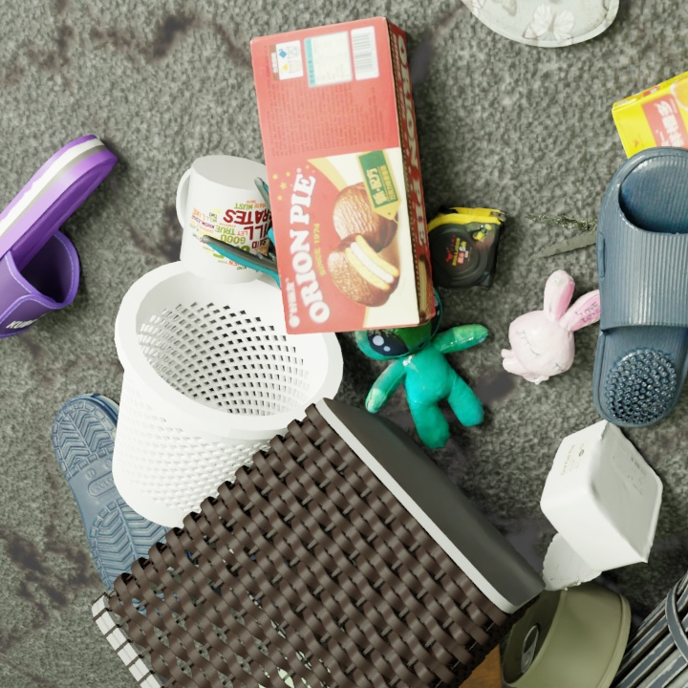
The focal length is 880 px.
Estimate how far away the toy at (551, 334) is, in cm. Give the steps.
Opposite edges: (572, 276), (514, 374)
Physical span ≈ 9.9 cm
Apparent span = √((572 − 514)² + (374 − 276)²) = 114 px
Distance from the camera = focal length × physical span ÷ apparent span = 880 × 9.9 ÷ 114 = 76.4 cm
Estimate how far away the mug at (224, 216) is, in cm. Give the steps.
Opposite edges: (222, 154), (222, 281)
Physical span ≈ 11.3 cm
Apparent span = 281 − 154 = 127 px
Distance from the camera = focal length × physical span ÷ apparent span = 880 × 11.3 ÷ 127 = 78.3 cm
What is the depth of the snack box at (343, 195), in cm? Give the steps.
Opposite edges: (325, 25), (363, 330)
Physical span ≈ 24.6 cm
Apparent span = √((363 − 325)² + (330 − 25)²) = 307 px
Distance from the camera = focal length × physical span ÷ apparent span = 880 × 24.6 ÷ 307 = 70.5 cm
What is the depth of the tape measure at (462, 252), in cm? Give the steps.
Opposite edges: (464, 206), (464, 288)
Physical span ≈ 7.0 cm
Apparent span = 288 − 206 = 82 px
Distance from the camera = focal length × physical span ÷ apparent span = 880 × 7.0 ÷ 82 = 75.1 cm
